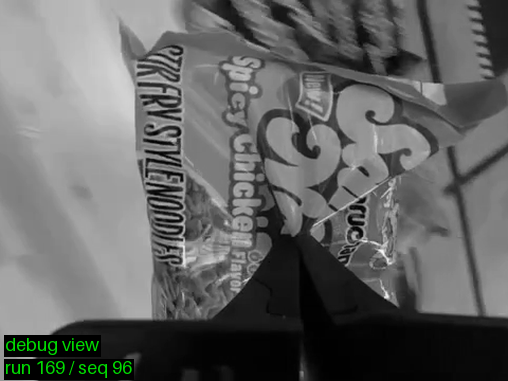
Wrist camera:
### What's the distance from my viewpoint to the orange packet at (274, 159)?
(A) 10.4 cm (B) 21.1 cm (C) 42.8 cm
(A)

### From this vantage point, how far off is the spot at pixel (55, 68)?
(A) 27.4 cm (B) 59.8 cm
(A)

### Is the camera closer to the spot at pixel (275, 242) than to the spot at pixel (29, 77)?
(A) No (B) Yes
(B)

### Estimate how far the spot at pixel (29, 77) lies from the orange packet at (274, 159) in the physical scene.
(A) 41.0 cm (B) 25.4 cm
(B)

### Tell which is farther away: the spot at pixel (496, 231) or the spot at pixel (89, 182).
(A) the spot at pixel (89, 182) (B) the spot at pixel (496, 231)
(B)

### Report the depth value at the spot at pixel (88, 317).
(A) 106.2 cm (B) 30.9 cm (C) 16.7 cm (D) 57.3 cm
(B)

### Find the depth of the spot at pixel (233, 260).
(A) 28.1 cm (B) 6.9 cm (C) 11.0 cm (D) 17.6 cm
(C)

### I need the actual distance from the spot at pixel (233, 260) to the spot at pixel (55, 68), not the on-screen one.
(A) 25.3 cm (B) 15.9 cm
(A)

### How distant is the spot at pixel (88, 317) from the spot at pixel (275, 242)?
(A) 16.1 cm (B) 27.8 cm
(B)

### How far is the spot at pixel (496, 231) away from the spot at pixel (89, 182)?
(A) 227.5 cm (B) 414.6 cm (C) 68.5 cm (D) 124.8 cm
(A)

